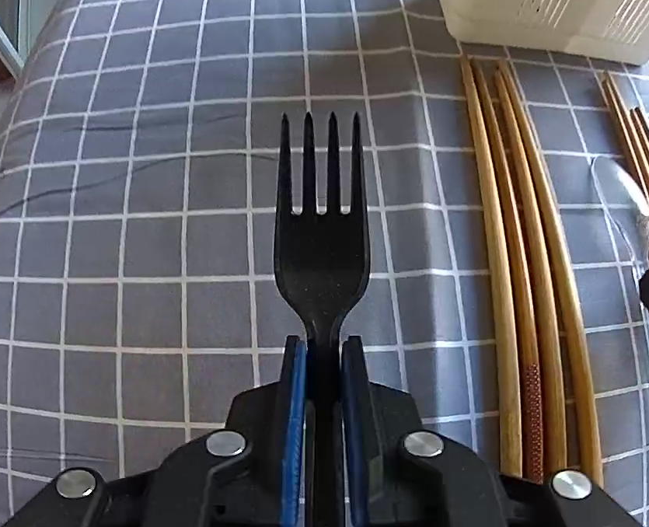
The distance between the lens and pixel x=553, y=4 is 18.2 cm.
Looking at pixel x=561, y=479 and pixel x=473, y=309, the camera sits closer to pixel x=561, y=479.
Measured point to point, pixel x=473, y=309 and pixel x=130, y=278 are 13.3 cm apart.
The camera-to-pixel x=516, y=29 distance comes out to 20.2 cm.
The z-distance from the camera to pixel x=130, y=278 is 17.7 cm.
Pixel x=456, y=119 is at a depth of 20.1 cm.
